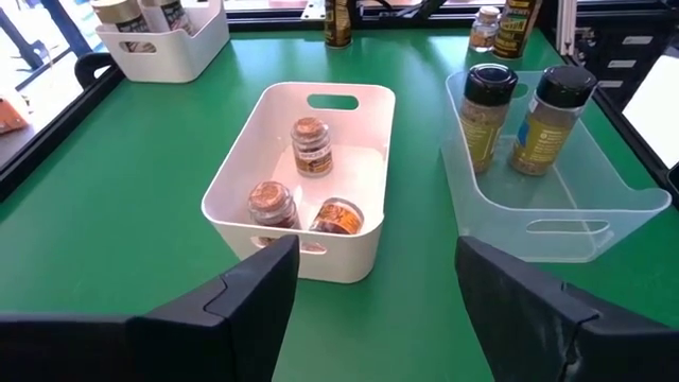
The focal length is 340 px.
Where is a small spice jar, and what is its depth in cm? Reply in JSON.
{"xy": [564, 89], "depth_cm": 29.8}
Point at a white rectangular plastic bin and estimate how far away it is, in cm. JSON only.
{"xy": [260, 159], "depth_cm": 35.3}
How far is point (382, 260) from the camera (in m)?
0.313
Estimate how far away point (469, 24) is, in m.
0.637
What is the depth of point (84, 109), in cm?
49.7
